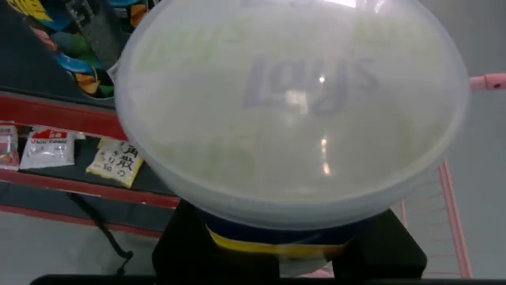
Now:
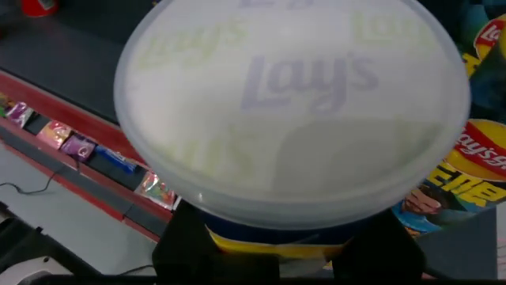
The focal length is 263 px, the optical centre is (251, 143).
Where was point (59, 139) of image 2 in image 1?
out of view
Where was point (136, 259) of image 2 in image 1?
[24, 241]
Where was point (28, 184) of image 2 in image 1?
out of view
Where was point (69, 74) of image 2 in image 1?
out of view
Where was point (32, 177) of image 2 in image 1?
out of view
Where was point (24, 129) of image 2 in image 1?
out of view
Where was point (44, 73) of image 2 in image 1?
out of view
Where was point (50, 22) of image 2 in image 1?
out of view
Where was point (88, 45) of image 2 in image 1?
out of view
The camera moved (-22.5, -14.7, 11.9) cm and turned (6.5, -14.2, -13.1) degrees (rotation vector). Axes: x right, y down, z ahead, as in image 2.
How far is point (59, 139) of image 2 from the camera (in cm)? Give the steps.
Match in image 1: out of view, so can't triangulate
Depth by eye ~ 85.5 cm
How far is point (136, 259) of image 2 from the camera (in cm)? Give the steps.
Match in image 1: (24, 241)
Lens distortion: small
With the camera's turn undone = (24, 241) rotated by (-6.5, 14.2, 13.1) degrees = (97, 216)
Disparity in y = 216 - 259 = -43 px
Pixels from centre = 216 - 143 = 73 px
Depth = (focal length * move down - pixels from centre * move ahead) / disparity = (263 * (-14.7) - 73 * 11.9) / (-43) = (-3866.1 - 868.7) / (-43) = -4734.8 / (-43) = 110.1 cm
